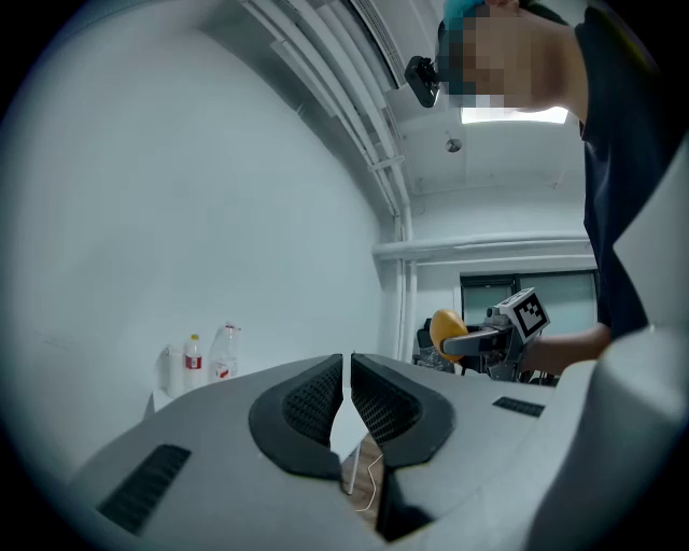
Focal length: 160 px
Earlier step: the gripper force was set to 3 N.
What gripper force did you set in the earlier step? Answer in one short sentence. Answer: The gripper force was set to 3 N.
Depth to the spot at (387,295), please. Roughly is fine. Answer: About 2.5 metres
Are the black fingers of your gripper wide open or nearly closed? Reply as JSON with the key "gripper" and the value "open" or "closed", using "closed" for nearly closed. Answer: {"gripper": "closed"}
Checking: how far is the spot at (431,153) from my camera right now? Roughly is fine. Answer: About 1.9 metres
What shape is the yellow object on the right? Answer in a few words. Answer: Rounded, like an oval
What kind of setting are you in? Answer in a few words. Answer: An indoor room with white walls
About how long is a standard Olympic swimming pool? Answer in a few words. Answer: 50 metres
